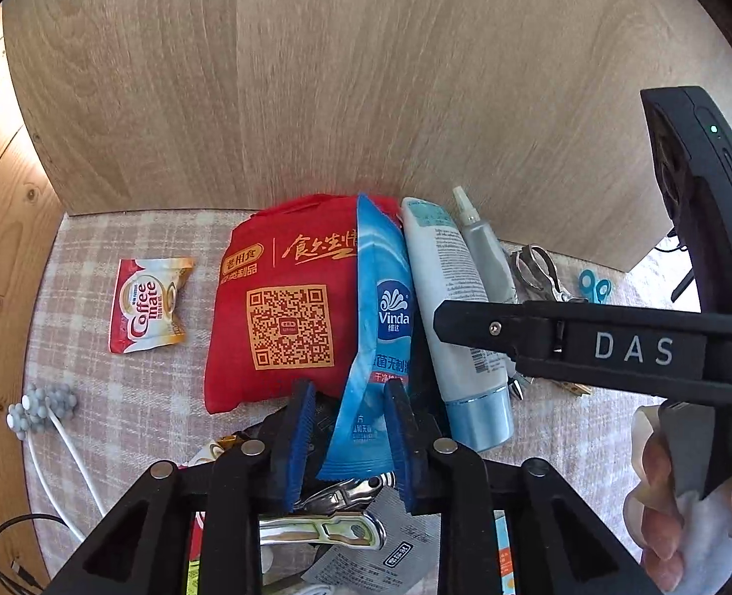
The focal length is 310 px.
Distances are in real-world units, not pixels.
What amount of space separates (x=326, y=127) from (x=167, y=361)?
0.185 m

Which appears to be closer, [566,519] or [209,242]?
[566,519]

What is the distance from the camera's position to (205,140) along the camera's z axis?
16.2 cm

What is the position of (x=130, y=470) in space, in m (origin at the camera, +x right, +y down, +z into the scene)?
(-0.166, 0.123, 0.146)

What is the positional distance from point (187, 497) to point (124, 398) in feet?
0.530

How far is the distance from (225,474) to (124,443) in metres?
0.172

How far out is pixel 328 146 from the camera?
17.7cm

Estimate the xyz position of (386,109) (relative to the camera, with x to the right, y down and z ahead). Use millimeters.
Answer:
(13, -107, 152)

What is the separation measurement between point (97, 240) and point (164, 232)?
78 mm

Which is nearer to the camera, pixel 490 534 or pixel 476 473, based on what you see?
pixel 490 534

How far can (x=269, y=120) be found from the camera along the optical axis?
0.156 metres

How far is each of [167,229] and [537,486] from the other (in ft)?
0.898

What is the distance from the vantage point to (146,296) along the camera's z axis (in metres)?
0.184

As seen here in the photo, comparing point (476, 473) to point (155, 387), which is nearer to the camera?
point (476, 473)

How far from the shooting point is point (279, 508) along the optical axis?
0.062 metres

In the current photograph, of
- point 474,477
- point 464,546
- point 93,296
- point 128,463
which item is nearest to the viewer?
point 464,546

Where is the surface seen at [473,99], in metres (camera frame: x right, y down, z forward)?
(0.062, -0.112, 0.141)

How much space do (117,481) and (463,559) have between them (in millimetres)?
238

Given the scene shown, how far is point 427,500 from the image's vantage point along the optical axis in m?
0.065

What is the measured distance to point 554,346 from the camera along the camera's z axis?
0.099 metres

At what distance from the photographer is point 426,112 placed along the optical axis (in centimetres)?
15.2

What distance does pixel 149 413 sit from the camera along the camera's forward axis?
0.164m

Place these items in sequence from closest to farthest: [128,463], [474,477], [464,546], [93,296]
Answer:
1. [464,546]
2. [474,477]
3. [128,463]
4. [93,296]
